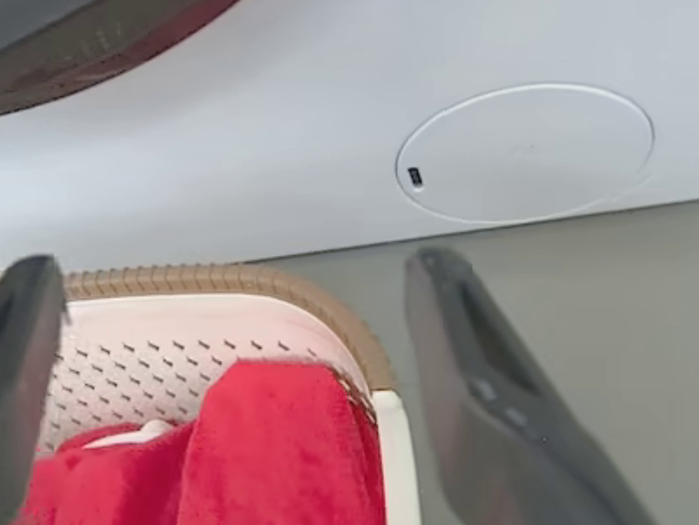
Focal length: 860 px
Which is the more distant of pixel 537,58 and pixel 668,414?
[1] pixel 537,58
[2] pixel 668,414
[2]
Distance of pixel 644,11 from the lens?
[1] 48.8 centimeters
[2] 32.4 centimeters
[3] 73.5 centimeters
[2]
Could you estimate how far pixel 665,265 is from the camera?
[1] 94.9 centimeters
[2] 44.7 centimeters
[2]
